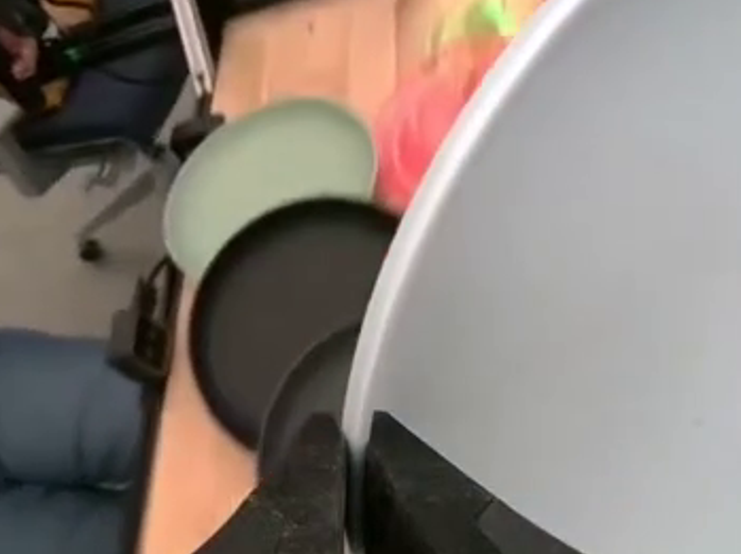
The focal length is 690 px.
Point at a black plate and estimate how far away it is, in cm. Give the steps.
Pixel: (287, 283)
Edges: (202, 390), (358, 205)
Size in pixels = sqrt((358 - 202)**2 + (390 - 205)**2) = 242 px
True size ~ 17.5 cm
Distance from the camera = focal length * true size / size in pixels = 690 * 17.5 / 242 = 49.9 cm
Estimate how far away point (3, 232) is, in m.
2.06
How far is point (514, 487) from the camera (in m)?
0.13
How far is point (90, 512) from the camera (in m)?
0.71
